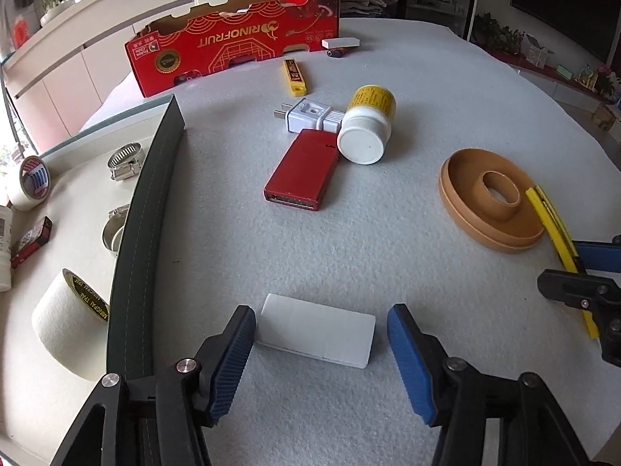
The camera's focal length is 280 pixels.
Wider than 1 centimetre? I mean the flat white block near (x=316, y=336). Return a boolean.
True

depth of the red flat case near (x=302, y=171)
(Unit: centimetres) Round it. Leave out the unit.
16

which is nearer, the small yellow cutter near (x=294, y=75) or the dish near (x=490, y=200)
dish

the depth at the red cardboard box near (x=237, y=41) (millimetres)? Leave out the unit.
274

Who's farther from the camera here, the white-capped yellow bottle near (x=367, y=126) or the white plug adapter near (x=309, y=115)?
white plug adapter

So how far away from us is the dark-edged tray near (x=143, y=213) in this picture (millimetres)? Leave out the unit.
130

